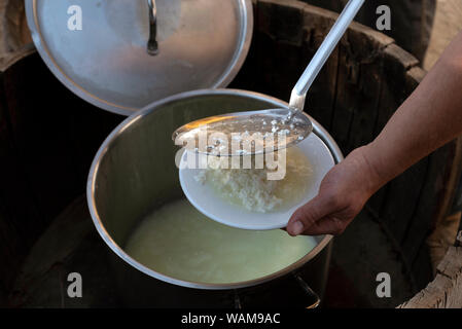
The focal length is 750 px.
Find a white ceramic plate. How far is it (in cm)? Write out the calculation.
Location: (243, 214)
Edges: (198, 208), (333, 165)
Apparent size = sqrt((333 - 198)^2 + (208 - 165)^2) = 142 px
Real size: about 17.5 cm
Distance = focal length * real size / apparent size = 750 * 17.5 / 142 = 92.4 cm
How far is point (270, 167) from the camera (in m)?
0.932
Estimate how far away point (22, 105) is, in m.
1.134
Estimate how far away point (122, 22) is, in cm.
112.1
